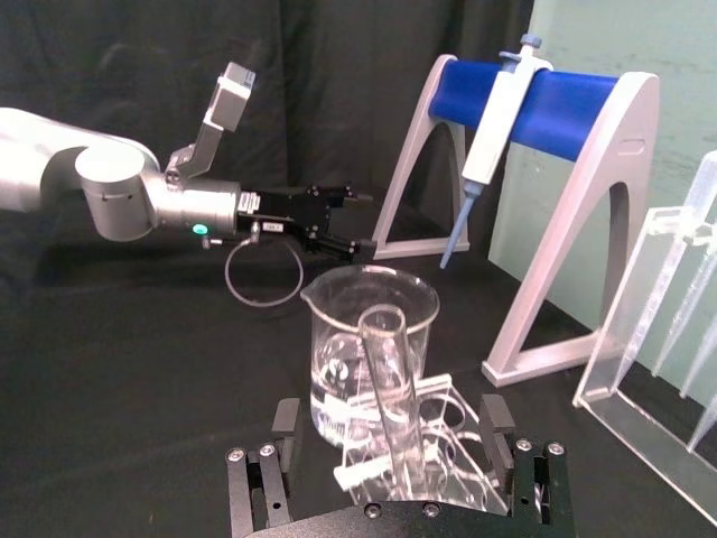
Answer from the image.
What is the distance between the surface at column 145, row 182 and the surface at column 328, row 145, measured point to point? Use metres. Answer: 0.546 m
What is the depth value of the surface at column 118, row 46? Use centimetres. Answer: 70.8 cm
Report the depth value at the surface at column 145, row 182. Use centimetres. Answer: 42.9 cm
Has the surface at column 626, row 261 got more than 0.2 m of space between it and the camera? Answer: Yes
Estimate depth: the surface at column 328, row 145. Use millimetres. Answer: 925 mm
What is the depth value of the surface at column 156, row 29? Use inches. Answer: 28.1 in
